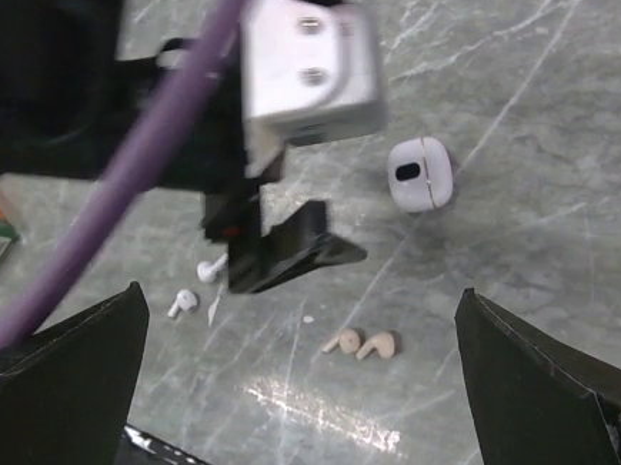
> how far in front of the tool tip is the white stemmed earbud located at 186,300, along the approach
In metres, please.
0.178
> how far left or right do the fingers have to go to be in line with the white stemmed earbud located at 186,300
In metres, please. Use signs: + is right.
-0.108
